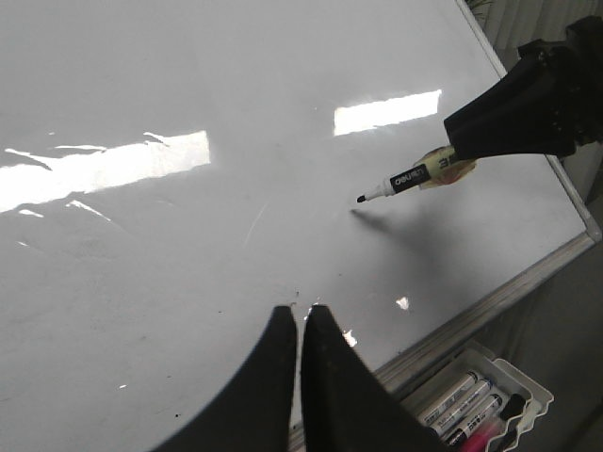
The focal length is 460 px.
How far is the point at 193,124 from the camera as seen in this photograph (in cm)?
30.7

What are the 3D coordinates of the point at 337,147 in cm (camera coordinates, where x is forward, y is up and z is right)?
(36.9, 4.8, 2.8)

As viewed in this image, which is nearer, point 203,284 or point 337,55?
point 203,284

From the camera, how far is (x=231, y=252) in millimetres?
288

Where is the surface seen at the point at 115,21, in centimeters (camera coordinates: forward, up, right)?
(30.4, 12.1, -12.1)

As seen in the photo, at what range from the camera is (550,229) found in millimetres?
493

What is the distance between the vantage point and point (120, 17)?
1.008 ft

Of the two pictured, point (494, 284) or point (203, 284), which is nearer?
point (203, 284)

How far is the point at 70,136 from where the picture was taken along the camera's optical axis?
0.26 meters

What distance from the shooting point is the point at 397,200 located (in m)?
0.38

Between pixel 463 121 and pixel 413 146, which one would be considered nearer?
pixel 463 121

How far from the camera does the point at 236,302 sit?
0.913ft

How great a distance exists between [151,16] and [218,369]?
0.775 ft

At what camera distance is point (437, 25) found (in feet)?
1.70

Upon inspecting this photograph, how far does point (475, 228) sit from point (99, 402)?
32.9 cm

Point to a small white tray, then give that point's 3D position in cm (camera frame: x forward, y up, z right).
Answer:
[490, 400], at (51.7, -21.3, 20.8)

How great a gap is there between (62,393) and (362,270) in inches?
7.82

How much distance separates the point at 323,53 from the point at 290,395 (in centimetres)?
36.5
